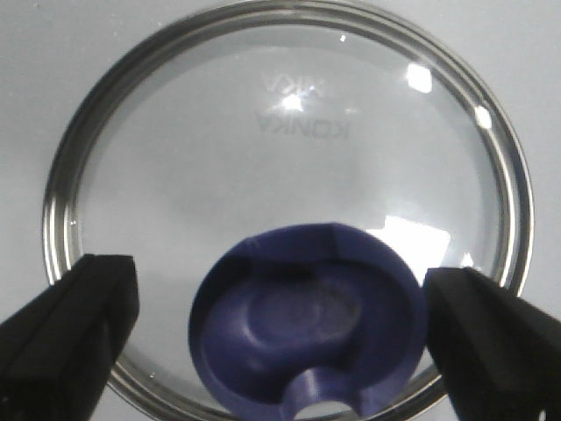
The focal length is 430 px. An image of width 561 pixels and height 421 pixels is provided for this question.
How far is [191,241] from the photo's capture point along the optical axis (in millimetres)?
167

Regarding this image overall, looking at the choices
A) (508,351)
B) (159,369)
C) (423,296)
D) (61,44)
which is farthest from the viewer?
(159,369)

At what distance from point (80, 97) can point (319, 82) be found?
8.4 cm

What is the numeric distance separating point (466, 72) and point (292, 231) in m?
0.093

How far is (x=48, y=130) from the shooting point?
6.01 inches

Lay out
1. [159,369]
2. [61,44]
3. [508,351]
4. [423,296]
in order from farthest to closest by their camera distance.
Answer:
1. [159,369]
2. [61,44]
3. [423,296]
4. [508,351]

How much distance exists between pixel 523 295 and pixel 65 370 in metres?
0.173

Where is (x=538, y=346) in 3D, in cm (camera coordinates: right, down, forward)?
(4.4, 2.6, 7.4)

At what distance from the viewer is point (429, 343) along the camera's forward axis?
10.4cm

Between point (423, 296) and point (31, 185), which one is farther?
point (31, 185)

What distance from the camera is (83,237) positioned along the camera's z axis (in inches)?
6.46

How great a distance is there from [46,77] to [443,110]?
0.458ft

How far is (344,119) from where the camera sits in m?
0.157

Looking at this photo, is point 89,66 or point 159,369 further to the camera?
point 159,369

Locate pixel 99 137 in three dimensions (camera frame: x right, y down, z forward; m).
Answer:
(-0.065, -0.019, 0.154)

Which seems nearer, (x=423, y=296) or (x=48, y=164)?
(x=423, y=296)

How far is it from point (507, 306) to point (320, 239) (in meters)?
0.042

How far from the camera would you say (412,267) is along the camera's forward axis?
174mm

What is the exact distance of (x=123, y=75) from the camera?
0.148 m

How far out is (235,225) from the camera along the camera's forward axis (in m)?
0.166

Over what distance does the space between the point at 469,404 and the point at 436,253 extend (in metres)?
0.097

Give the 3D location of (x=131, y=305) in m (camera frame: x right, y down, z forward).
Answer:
(-0.034, 0.026, 0.098)

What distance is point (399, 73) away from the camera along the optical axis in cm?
15.4
